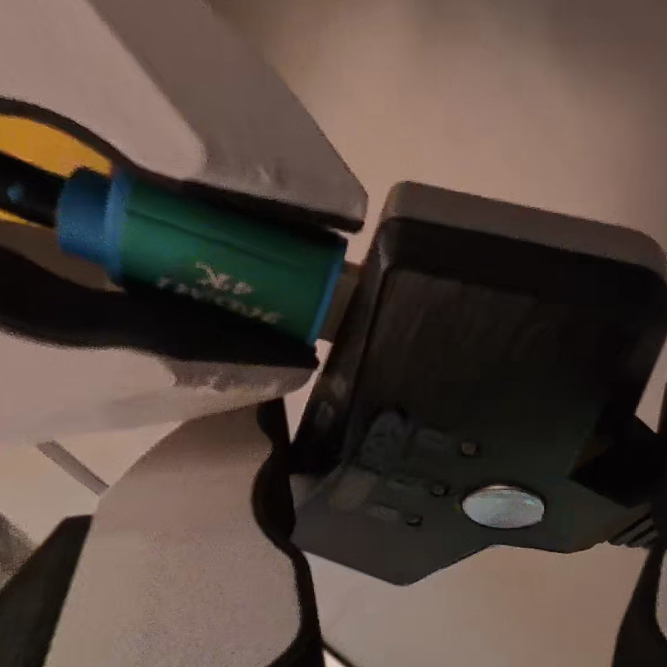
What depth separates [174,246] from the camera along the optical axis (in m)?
0.087

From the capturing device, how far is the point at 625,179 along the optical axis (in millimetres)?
174

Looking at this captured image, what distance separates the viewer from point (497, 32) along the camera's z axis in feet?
0.602

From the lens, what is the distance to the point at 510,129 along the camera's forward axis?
0.628 ft

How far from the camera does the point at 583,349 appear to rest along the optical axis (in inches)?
3.16

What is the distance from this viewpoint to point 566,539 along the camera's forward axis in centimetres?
10.9

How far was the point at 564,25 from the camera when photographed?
0.560ft

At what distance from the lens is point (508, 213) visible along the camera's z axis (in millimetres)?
82

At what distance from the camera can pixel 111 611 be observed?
7.9cm
